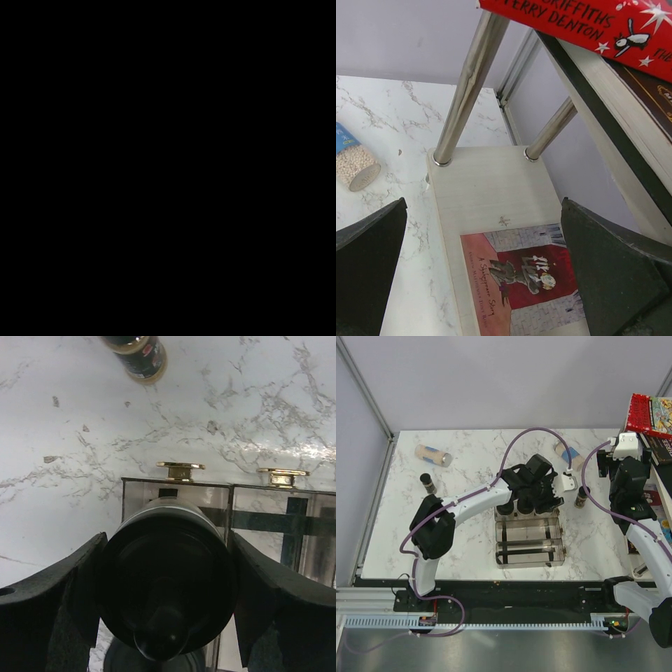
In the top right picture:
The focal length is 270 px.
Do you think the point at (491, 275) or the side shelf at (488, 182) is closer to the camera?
point at (491, 275)

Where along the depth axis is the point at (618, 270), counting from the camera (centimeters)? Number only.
8.8

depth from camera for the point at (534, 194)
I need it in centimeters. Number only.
43.6

